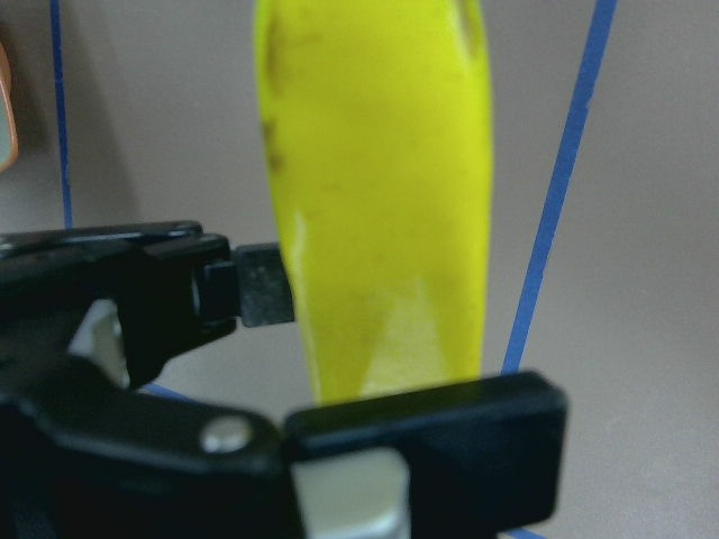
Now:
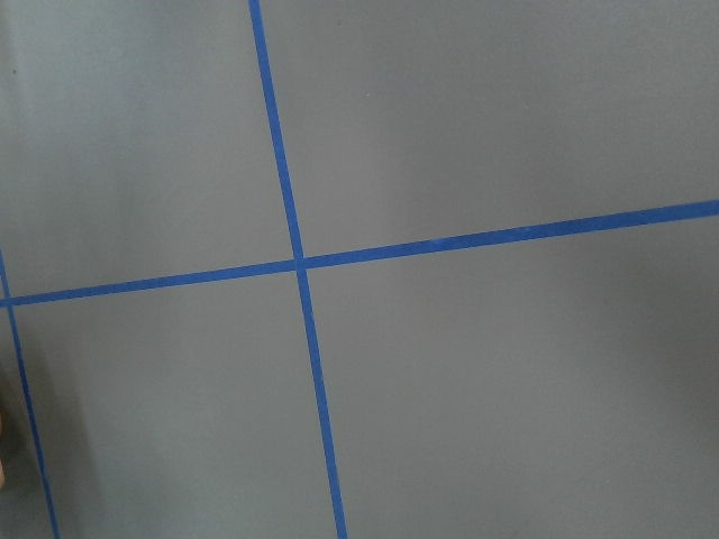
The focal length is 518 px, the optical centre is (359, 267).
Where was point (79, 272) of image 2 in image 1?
out of view
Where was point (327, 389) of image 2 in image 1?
[589, 124]
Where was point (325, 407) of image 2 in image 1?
[572, 153]
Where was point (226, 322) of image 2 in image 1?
out of view
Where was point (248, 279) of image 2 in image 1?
out of view
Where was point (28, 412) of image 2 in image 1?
[55, 78]
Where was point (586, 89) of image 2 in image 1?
out of view
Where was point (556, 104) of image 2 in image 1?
out of view
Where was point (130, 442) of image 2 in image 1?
[211, 151]
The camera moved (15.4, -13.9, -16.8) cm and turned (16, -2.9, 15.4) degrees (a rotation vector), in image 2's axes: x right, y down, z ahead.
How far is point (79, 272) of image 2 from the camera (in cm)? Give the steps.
In image 1: out of view, so can't triangulate
Depth by eye ≈ 56.1 cm
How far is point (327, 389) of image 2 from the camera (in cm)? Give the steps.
In image 1: (589, 124)
Lens distortion: small
With the camera's turn undone = (589, 124) rotated by (-16, 2.9, -15.4) degrees = (582, 212)
Parallax in x = 582 − 327 = 255 px
Pixels from centre = 582 − 359 = 223 px
Depth = (focal length × move right − pixels from centre × move ahead) / parallax = (518 × 15.4 − 223 × (-16.8)) / 255 = (7977.2 − (-3746.4)) / 255 = 11723.6 / 255 = 46.0 cm
